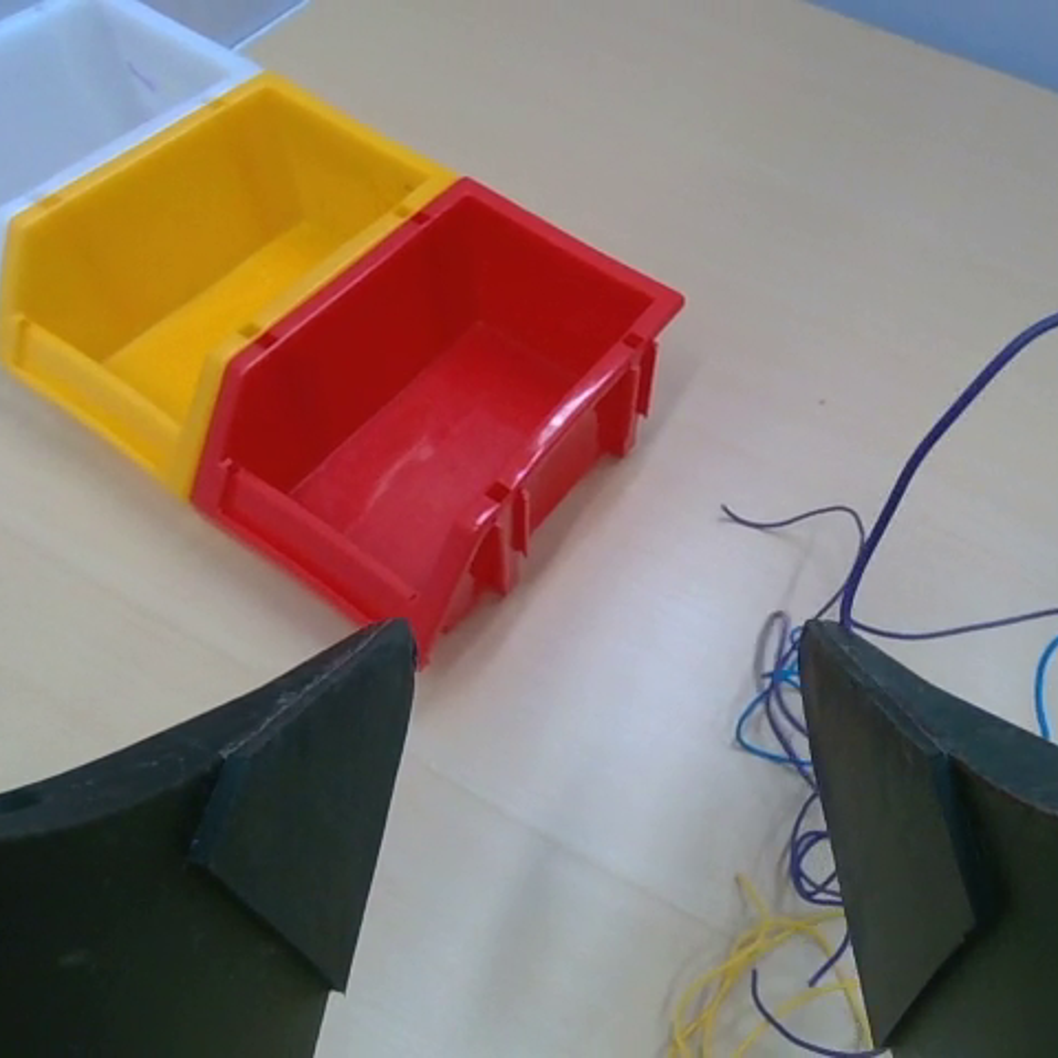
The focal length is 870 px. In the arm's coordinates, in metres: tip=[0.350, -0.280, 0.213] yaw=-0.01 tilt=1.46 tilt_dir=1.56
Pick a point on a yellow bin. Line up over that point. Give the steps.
Yellow bin: pixel (139, 274)
Spot straight below the gripper: (596, 875)
Gap right in the picture ≈ -0.219 m
Gap up in the picture ≈ 0.250 m
Picture right, in the arm's axes = (cos(yaw), sin(yaw)) = (cos(-0.01), sin(-0.01)) = (1.000, -0.010)
Picture up, in the arm's axes = (-sin(yaw), cos(yaw)) = (0.010, 1.000)
Move = gap right × picture right + gap up × picture up = -0.219 × (1.000, -0.010) + 0.250 × (0.010, 1.000) = (-0.216, 0.252) m
Target = tip + move = (0.350, -0.280) + (-0.216, 0.252) = (0.134, -0.028) m
Length of the move = √((-0.216)² + 0.252²) = 0.332 m
Lined up before the move (within 0.02 m)? 0.332 ≥ 0.02, so no
